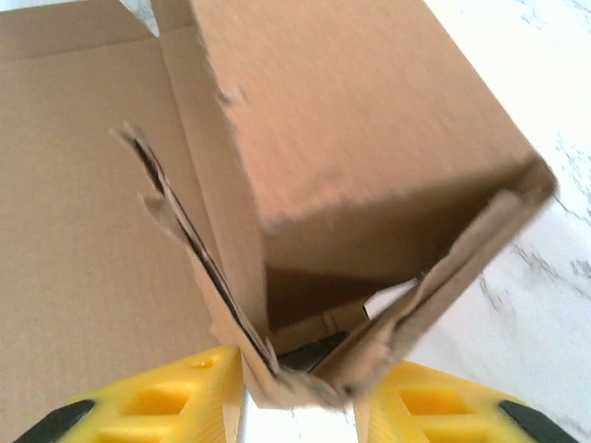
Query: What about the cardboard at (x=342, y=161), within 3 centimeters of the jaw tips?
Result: no
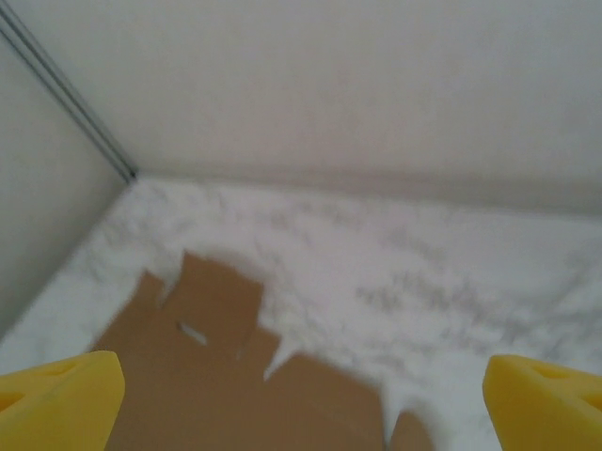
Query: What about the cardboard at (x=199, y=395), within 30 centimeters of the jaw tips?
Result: no
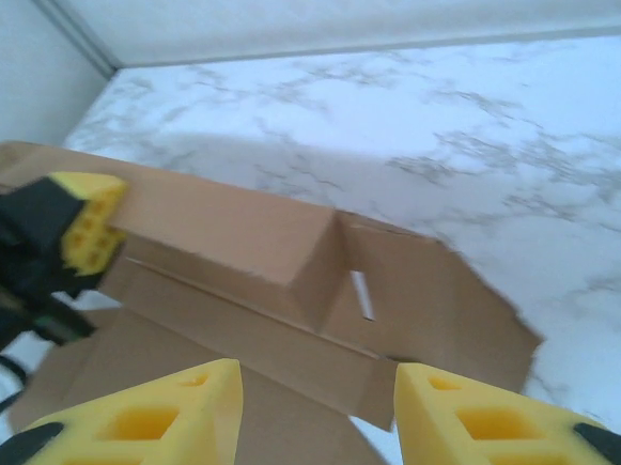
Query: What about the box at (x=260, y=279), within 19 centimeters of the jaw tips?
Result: yes
